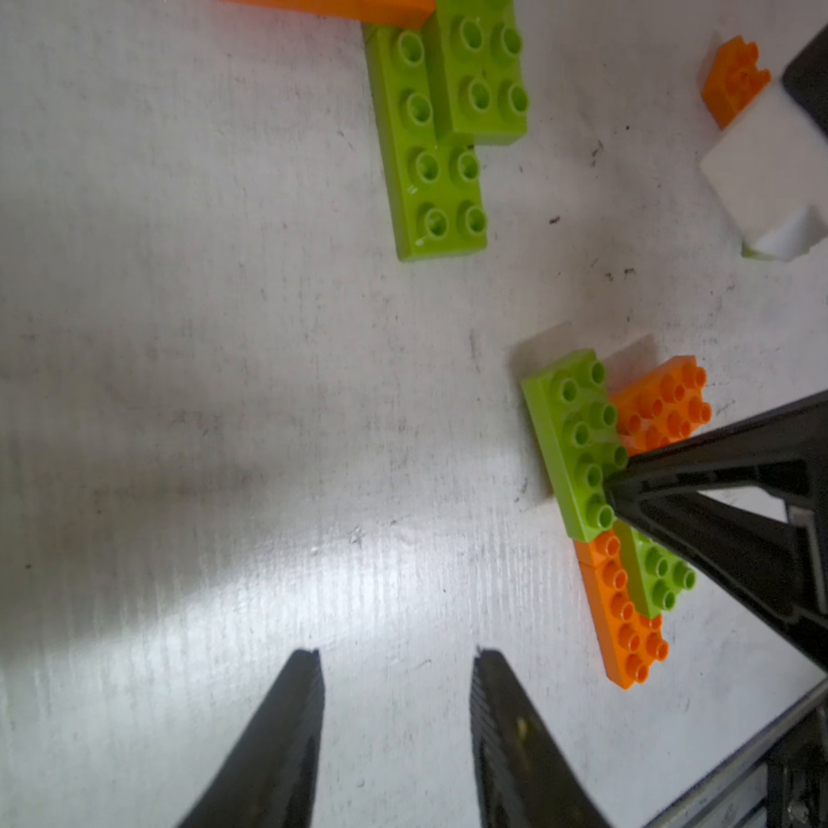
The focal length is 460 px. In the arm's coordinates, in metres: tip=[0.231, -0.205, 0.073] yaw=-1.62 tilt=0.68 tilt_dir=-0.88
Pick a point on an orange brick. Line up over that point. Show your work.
Orange brick: pixel (738, 79)
Where the gripper would land: (299, 577)
Gap right in the picture ≈ 0.214 m
Gap up in the picture ≈ 0.200 m
Picture right, in the arm's axes = (cos(yaw), sin(yaw)) = (cos(-1.62), sin(-1.62)) = (-0.049, -0.999)
Picture up, in the arm's axes = (-sin(yaw), cos(yaw)) = (0.999, -0.049)
Move = gap right · picture right + gap up · picture up = 0.214 · (-0.049, -0.999) + 0.200 · (0.999, -0.049) = (0.189, -0.224) m
Target = tip + move = (0.231, -0.205) + (0.189, -0.224) = (0.420, -0.429) m
Distance to move = √(0.189² + (-0.224)²) = 0.293 m
Lined up before the move (within 0.02 m)? 0.293 ≥ 0.02, so no
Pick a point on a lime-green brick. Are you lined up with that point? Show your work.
Lime-green brick: pixel (439, 219)
Where the gripper would land: (299, 577)
Gap right in the picture ≈ 0.042 m
Gap up in the picture ≈ 0.107 m
Picture right, in the arm's axes = (cos(yaw), sin(yaw)) = (cos(-1.62), sin(-1.62)) = (-0.049, -0.999)
Picture up, in the arm's axes = (-sin(yaw), cos(yaw)) = (0.999, -0.049)
Move = gap right · picture right + gap up · picture up = 0.042 · (-0.049, -0.999) + 0.107 · (0.999, -0.049) = (0.105, -0.047) m
Target = tip + move = (0.231, -0.205) + (0.105, -0.047) = (0.336, -0.252) m
Distance to move = √(0.105² + (-0.047)²) = 0.115 m
Lined up (within 0.02 m)? 0.115 ≥ 0.02, so no
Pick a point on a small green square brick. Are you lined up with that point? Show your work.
Small green square brick: pixel (573, 415)
Where the gripper would land: (299, 577)
Gap right in the picture ≈ 0.099 m
Gap up in the picture ≈ 0.047 m
Picture right, in the arm's axes = (cos(yaw), sin(yaw)) = (cos(-1.62), sin(-1.62)) = (-0.049, -0.999)
Picture up, in the arm's axes = (-sin(yaw), cos(yaw)) = (0.999, -0.049)
Move = gap right · picture right + gap up · picture up = 0.099 · (-0.049, -0.999) + 0.047 · (0.999, -0.049) = (0.042, -0.101) m
Target = tip + move = (0.231, -0.205) + (0.042, -0.101) = (0.273, -0.306) m
Distance to move = √(0.042² + (-0.101)²) = 0.109 m
Lined up (within 0.02 m)? 0.109 ≥ 0.02, so no
